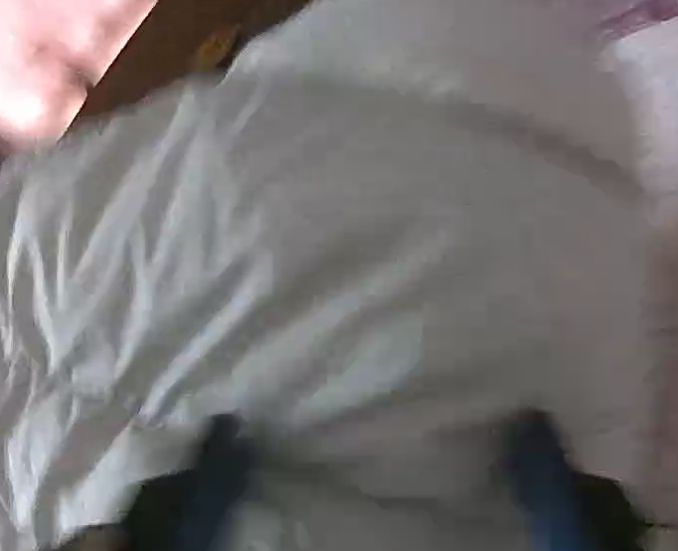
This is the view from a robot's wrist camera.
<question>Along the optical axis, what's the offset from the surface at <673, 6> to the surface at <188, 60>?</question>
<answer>1.72 meters.</answer>
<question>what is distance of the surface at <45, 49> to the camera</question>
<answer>2.28 meters.</answer>
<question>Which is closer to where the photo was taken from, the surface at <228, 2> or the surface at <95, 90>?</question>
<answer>The surface at <95, 90>.</answer>
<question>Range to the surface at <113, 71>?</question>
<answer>2.42 meters.</answer>
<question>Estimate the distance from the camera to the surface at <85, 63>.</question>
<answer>2.37 meters.</answer>
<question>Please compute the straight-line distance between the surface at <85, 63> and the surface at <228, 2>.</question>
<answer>0.80 meters.</answer>
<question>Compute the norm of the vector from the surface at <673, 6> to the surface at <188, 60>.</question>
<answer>2.20 meters.</answer>
